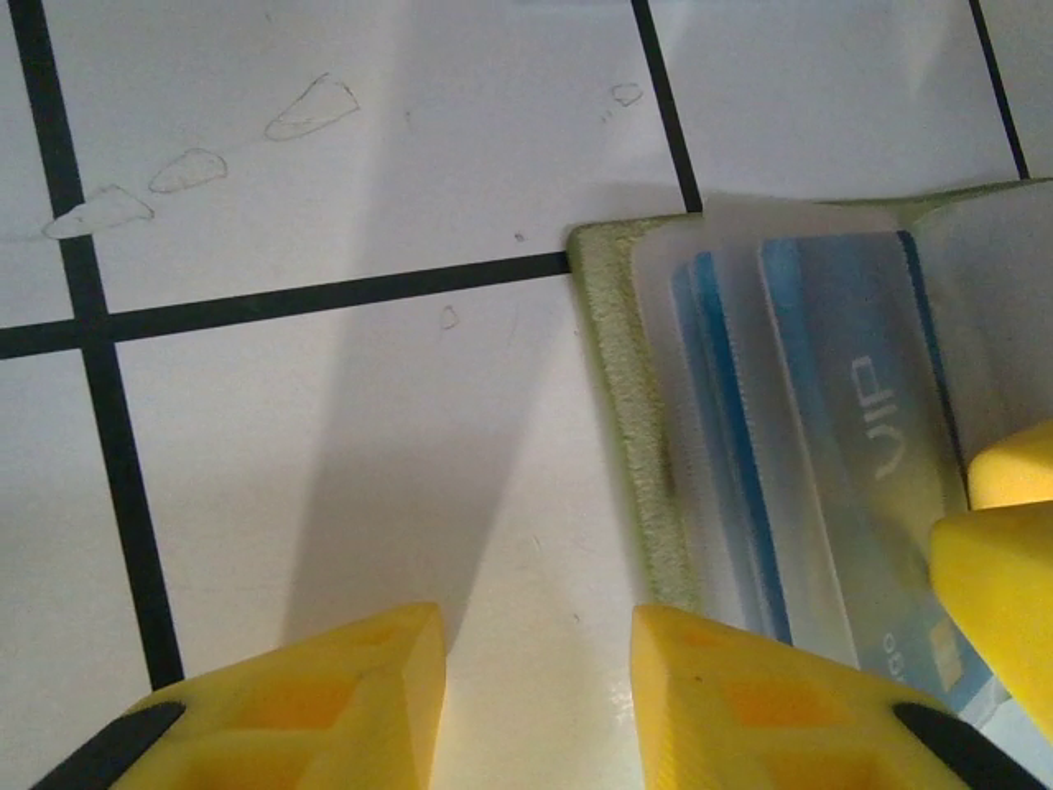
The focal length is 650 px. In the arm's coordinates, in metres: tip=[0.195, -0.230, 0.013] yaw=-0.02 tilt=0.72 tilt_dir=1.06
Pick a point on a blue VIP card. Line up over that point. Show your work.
Blue VIP card: pixel (846, 295)
Where the gripper would land: (517, 628)
Error right in the image ≈ 0.058 m
Error up in the image ≈ 0.055 m
Image right, in the arm's axes = (cos(yaw), sin(yaw)) = (cos(-0.02), sin(-0.02)) = (1.000, -0.020)
Image up, in the arm's axes = (-sin(yaw), cos(yaw)) = (0.020, 1.000)
Move = error right * image right + error up * image up = 0.058 * (1.000, -0.020) + 0.055 * (0.020, 1.000) = (0.059, 0.054) m
New position = tip + move = (0.195, -0.230) + (0.059, 0.054) = (0.254, -0.176) m
Distance to move = sqrt(0.059^2 + 0.054^2) = 0.080 m
Already lined up (within 0.02 m)? 0.080 >= 0.02, so no
